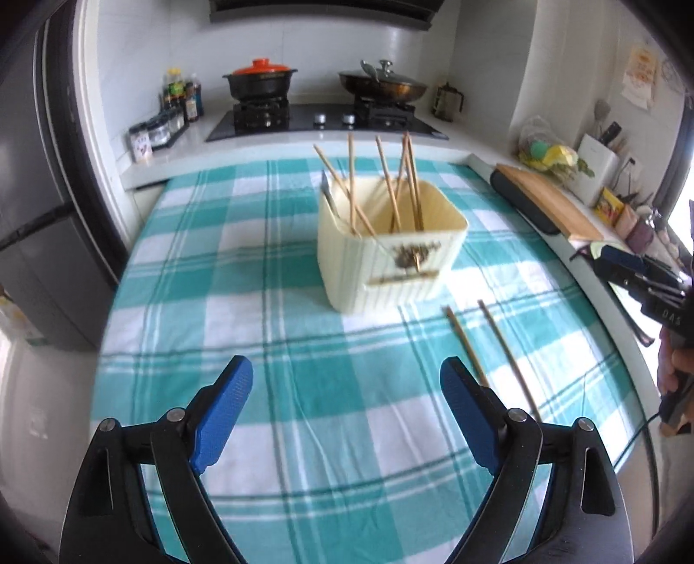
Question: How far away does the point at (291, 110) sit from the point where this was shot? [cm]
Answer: About 82.0 cm.

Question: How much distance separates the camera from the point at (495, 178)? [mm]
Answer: It's roughly 616 mm from the lens.

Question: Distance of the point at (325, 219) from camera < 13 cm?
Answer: No

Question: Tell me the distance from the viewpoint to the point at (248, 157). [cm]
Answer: About 58.0 cm from the camera.

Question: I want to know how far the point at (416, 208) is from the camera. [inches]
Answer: 14.0 in from the camera.

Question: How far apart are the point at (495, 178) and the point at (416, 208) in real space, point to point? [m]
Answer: About 0.453 m, straight-line.

